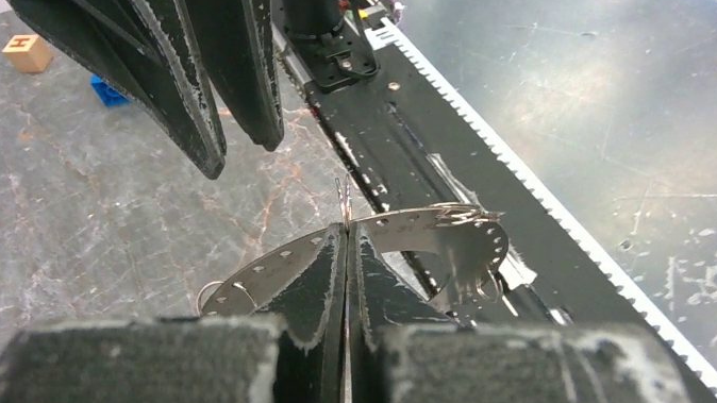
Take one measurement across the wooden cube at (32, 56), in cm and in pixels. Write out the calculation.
True size ≈ 4.7 cm
Edge pixels: (13, 36), (44, 68)
Size in the image = √((44 − 13)² + (68 − 36)²) = 45 px
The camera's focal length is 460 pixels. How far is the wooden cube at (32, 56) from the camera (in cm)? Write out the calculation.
Depth = focal length × true size / size in the image = 460 × 4.7 / 45 = 48.0 cm
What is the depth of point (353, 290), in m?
0.09
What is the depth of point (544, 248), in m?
0.35
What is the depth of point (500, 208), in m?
0.37
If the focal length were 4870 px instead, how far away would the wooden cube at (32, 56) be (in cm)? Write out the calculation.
Depth = focal length × true size / size in the image = 4870 × 4.7 / 45 = 508.6 cm
